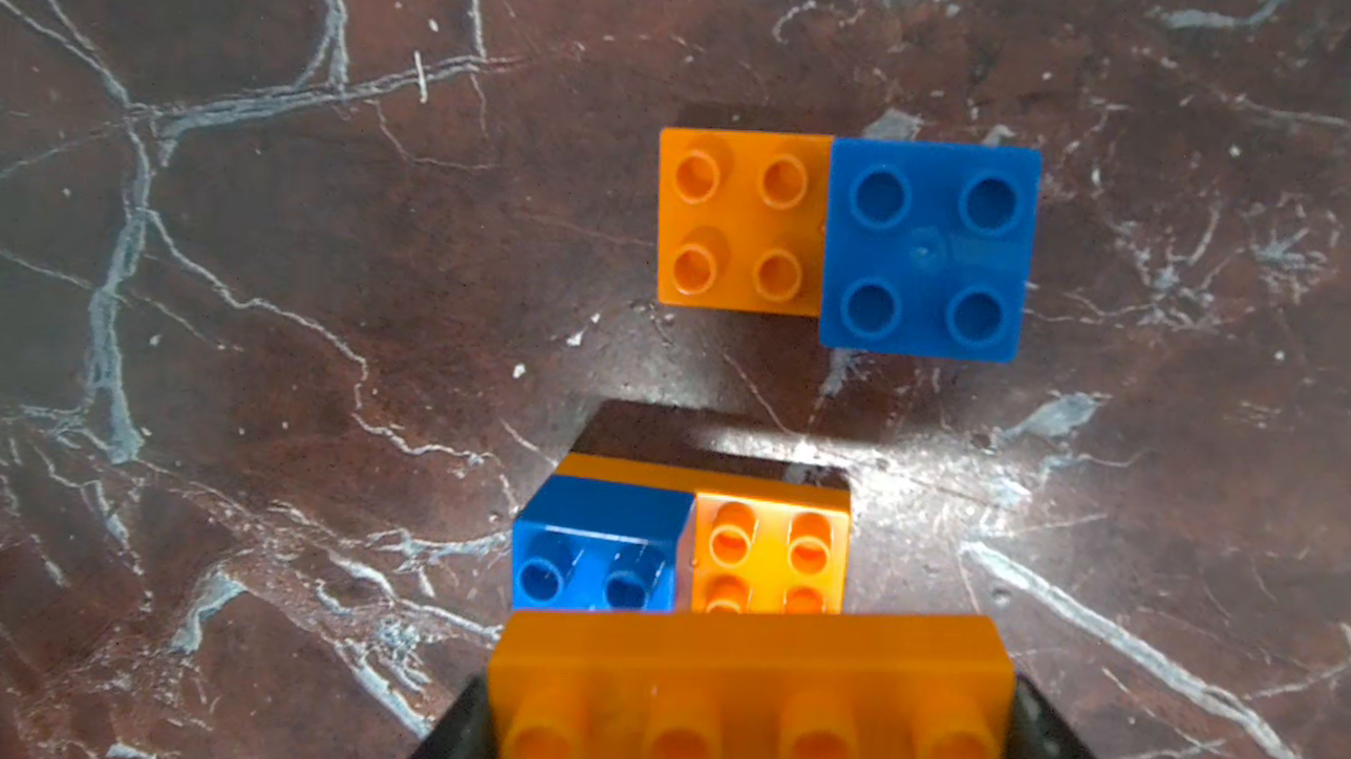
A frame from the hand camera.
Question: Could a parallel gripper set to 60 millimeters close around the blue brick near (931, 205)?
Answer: yes

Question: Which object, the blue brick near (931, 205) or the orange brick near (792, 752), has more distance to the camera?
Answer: Between the orange brick near (792, 752) and the blue brick near (931, 205), the one that lies farther from the camera is the blue brick.

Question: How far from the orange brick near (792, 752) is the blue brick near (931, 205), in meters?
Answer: The estimated distance from the orange brick near (792, 752) to the blue brick near (931, 205) is 0.073 meters.

